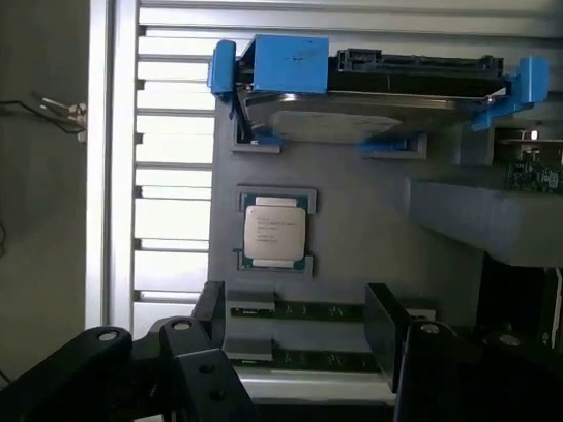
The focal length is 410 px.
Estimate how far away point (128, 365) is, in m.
0.09
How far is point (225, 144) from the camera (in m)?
0.30
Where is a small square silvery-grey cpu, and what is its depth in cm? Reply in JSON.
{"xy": [274, 230], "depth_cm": 28.4}
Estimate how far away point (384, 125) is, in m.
0.20
